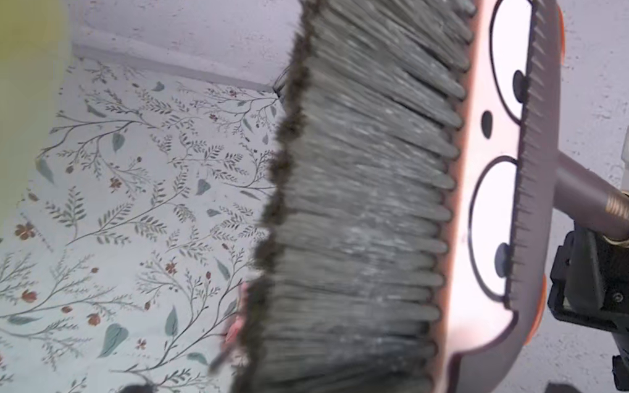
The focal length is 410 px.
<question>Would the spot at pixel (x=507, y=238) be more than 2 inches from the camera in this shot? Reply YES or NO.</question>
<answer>YES</answer>
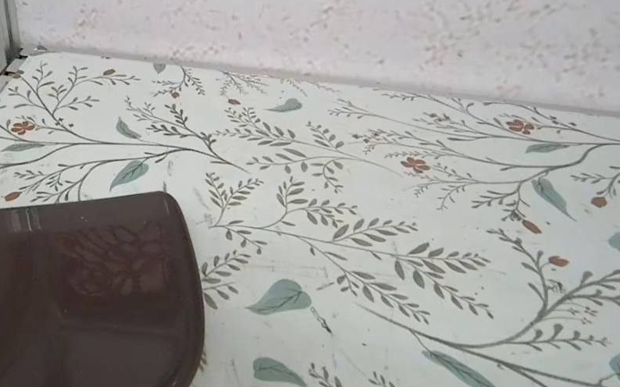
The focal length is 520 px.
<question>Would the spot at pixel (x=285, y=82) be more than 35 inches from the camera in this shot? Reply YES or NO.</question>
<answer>NO</answer>
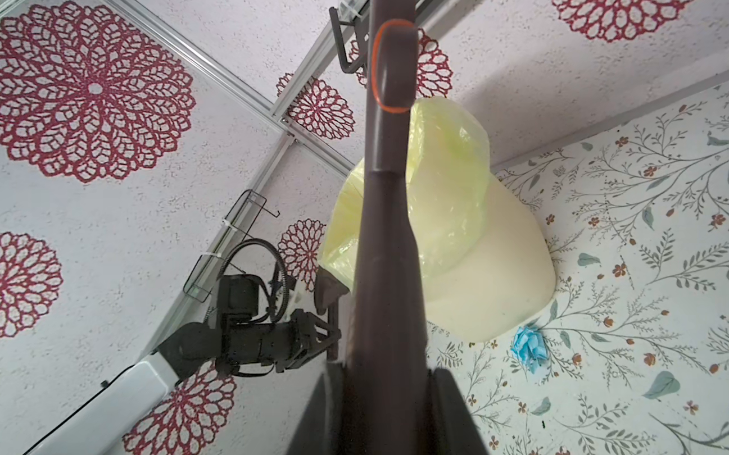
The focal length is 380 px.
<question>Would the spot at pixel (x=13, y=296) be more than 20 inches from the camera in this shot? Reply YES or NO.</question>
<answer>YES</answer>
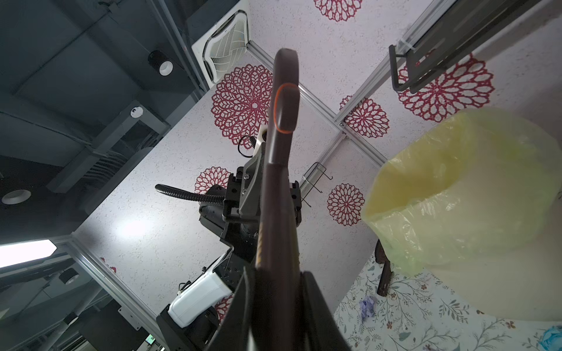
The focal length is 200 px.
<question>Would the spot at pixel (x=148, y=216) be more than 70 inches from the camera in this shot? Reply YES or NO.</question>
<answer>NO</answer>
